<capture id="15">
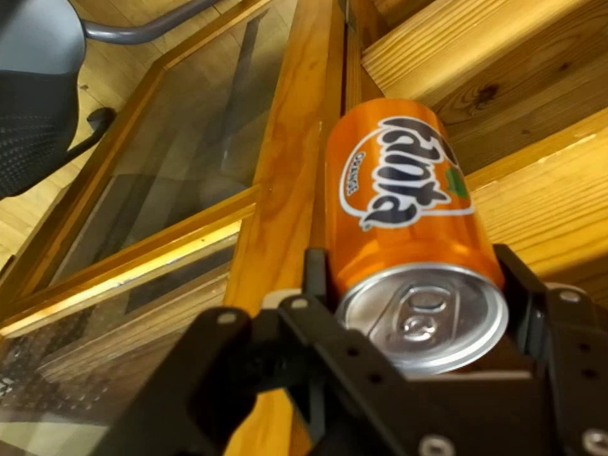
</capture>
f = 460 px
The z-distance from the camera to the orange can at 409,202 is 148 millimetres.
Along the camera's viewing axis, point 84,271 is 480 millimetres out.
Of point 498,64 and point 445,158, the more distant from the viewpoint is point 498,64.
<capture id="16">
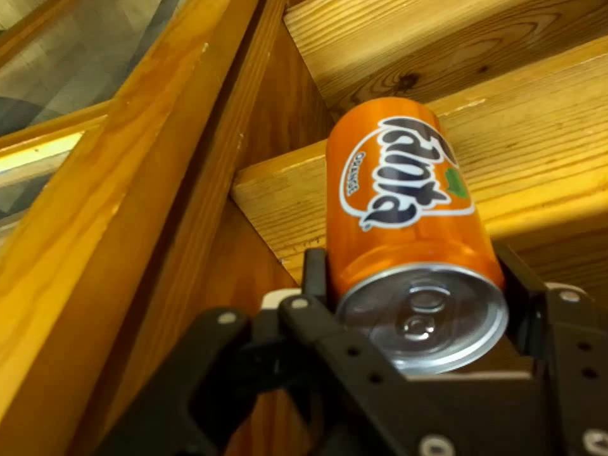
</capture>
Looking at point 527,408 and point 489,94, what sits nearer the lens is point 527,408.
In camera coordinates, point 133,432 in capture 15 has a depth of 83 millimetres.
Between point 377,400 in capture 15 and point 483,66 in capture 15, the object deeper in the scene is point 483,66 in capture 15.
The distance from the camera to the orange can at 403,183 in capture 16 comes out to 157 millimetres.
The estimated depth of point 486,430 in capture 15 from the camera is 82 millimetres.
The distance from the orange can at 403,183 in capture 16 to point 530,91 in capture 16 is 143 millimetres.
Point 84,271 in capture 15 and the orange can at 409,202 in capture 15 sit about 422 millimetres from each other.
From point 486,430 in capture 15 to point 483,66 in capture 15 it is 632 millimetres.
